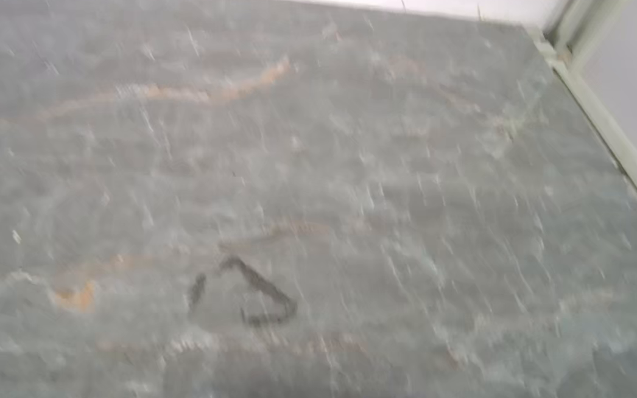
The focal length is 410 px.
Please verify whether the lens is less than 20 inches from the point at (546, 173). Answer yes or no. Yes
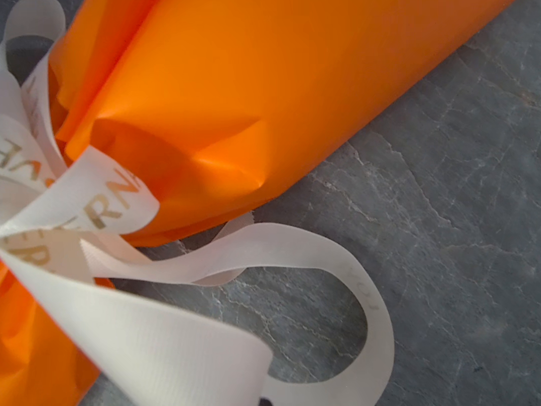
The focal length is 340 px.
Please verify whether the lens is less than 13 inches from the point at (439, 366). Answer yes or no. Yes
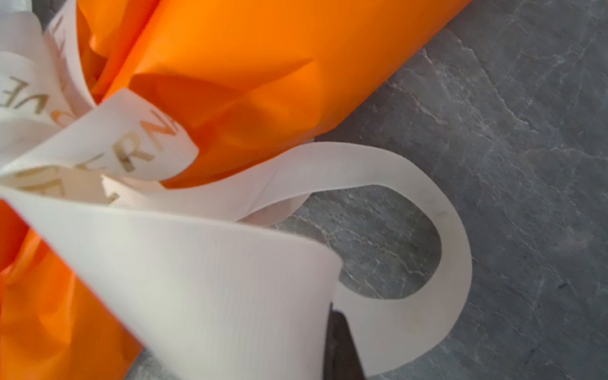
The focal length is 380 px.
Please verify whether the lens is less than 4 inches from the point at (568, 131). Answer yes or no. No
